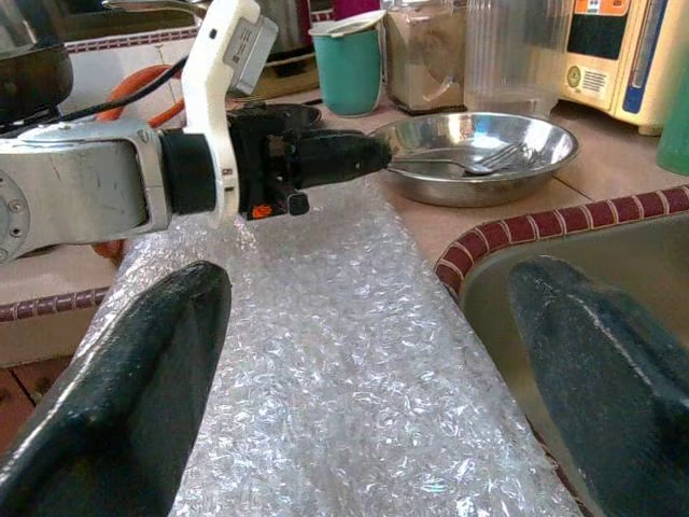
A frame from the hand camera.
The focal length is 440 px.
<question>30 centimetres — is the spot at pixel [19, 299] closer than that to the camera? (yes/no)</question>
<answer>No</answer>
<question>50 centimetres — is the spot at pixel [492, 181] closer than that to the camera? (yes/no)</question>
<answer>Yes</answer>
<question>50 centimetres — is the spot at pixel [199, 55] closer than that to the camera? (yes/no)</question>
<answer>Yes</answer>
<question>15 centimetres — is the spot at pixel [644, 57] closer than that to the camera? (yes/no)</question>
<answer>No</answer>
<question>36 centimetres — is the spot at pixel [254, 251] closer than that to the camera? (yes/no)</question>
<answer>Yes</answer>
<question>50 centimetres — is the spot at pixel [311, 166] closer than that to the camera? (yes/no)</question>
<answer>Yes</answer>
